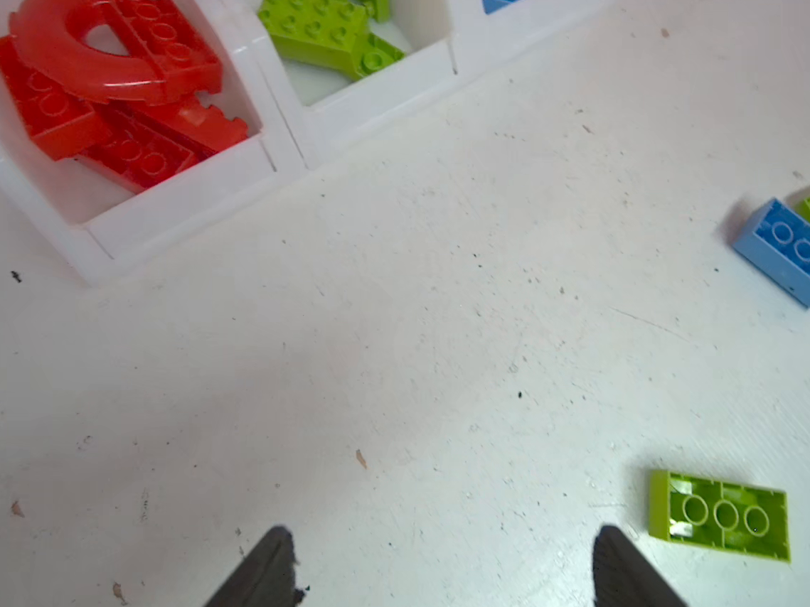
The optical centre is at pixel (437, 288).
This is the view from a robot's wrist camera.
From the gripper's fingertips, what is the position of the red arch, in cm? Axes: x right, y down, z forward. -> (-18.6, -16.3, 15.0)
